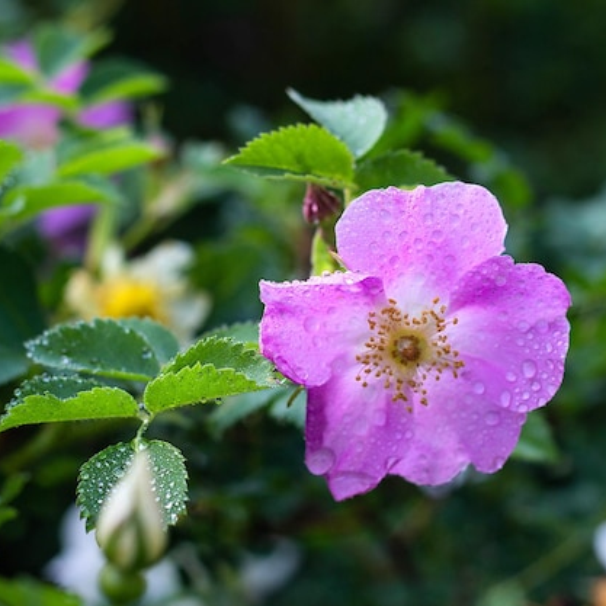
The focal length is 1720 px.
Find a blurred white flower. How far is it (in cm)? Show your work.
Pixel: (141, 289)
Edge pixels: (67, 285), (207, 297)
Size in pixels = √((207 − 67)² + (297 − 285)²) = 141 px
Physical size ≈ 3.1 cm
Distance from the camera = focal length × physical size / size in pixels = 1720 × 3.1 / 141 = 37.8 cm
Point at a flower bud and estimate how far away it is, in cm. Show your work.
Pixel: (132, 519)
Edge pixels: (128, 570), (138, 451)
Size in pixels = √((138 − 128)² + (570 − 451)²) = 119 px
Physical size ≈ 1.7 cm
Distance from the camera = focal length × physical size / size in pixels = 1720 × 1.7 / 119 = 24.6 cm
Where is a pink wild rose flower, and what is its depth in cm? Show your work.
Pixel: (417, 340)
Edge pixels: (330, 489), (499, 207)
Size in pixels = √((499 − 330)² + (489 − 207)²) = 329 px
Physical size ≈ 5.2 cm
Distance from the camera = focal length × physical size / size in pixels = 1720 × 5.2 / 329 = 27.2 cm
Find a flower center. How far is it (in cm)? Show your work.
Pixel: (407, 350)
Edge pixels: (355, 378), (458, 321)
Size in pixels = √((458 − 355)² + (378 − 321)²) = 118 px
Physical size ≈ 1.9 cm
Distance from the camera = focal length × physical size / size in pixels = 1720 × 1.9 / 118 = 27.7 cm
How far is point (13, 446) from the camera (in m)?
0.331
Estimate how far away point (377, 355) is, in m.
0.278
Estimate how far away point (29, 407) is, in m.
0.250
